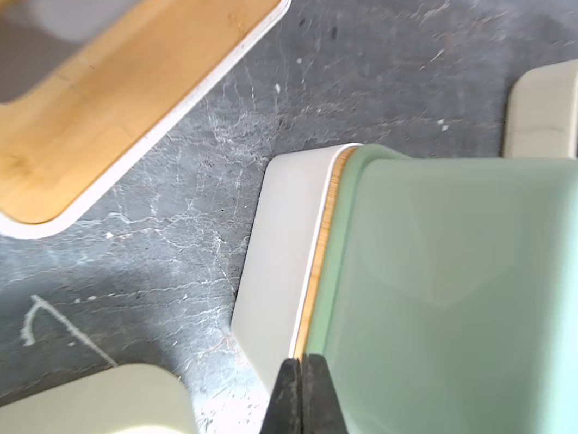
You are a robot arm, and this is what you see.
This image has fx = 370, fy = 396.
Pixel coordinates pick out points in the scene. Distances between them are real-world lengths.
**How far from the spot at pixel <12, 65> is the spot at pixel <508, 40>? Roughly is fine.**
about 41 centimetres

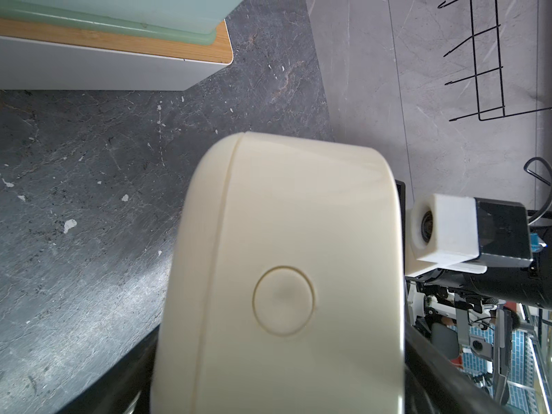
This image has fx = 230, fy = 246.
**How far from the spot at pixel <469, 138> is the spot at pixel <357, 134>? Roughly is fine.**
about 27 centimetres

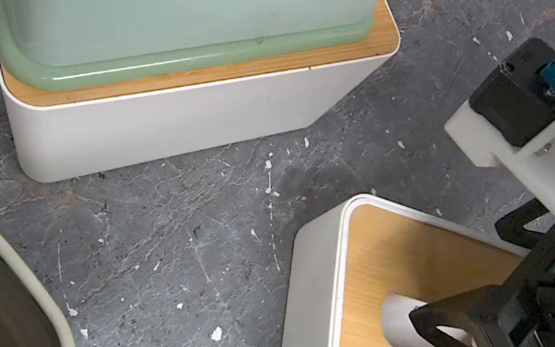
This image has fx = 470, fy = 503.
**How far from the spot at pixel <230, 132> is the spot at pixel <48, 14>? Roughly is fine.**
about 15 centimetres

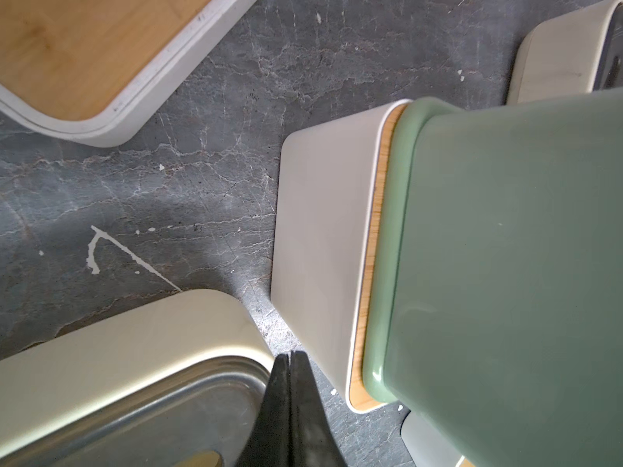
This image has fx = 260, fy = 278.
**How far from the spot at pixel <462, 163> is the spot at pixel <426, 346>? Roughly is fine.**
about 6 centimetres

